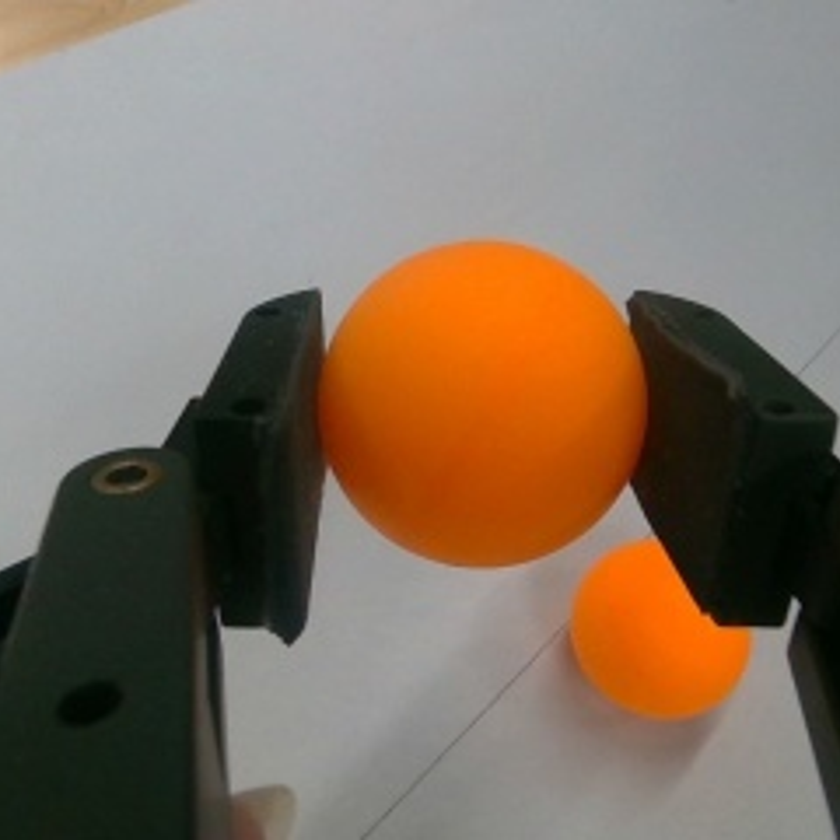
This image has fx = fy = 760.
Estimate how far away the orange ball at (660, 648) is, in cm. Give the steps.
Real size ≈ 3.7 cm
Opposite edges: (589, 577), (715, 703)
Size in the image = √((715 - 589)² + (703 - 577)²) = 178 px
Distance from the camera = focal length · real size / size in the image = 760 · 3.7 / 178 = 15.8 cm
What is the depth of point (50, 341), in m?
0.230
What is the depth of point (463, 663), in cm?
18.7
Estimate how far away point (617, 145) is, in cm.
31.5
